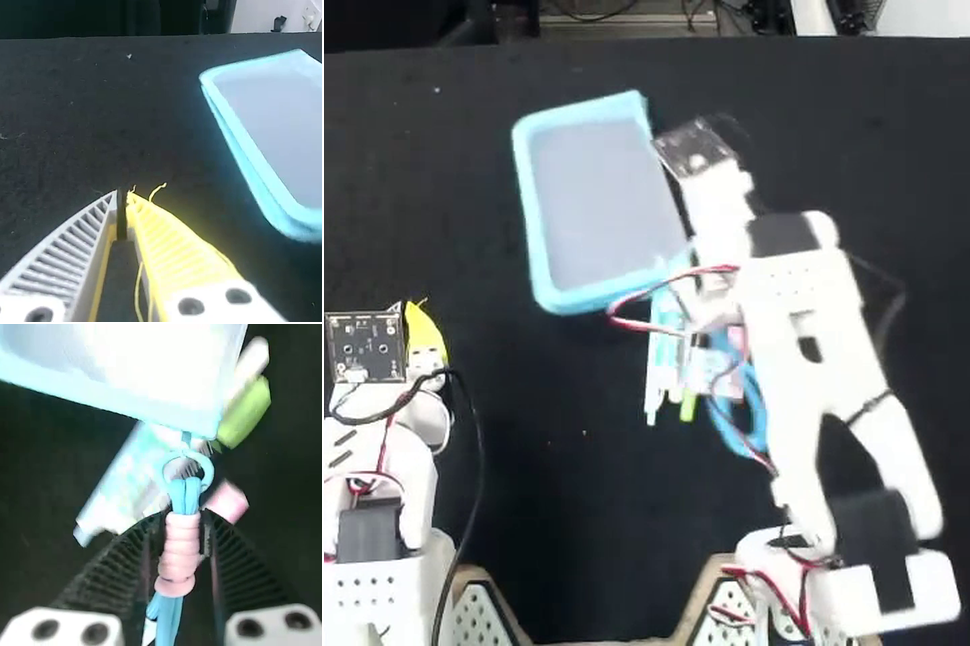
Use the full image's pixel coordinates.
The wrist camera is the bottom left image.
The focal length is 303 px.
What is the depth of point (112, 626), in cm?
7.4
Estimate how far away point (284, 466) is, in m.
0.196
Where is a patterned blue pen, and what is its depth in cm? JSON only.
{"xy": [121, 485], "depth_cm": 18.0}
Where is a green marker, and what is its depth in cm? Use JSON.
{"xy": [245, 408], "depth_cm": 17.9}
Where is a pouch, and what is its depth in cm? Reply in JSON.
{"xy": [121, 358], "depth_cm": 17.2}
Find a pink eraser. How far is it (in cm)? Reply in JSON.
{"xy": [225, 499], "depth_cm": 18.9}
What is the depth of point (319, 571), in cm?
21.4
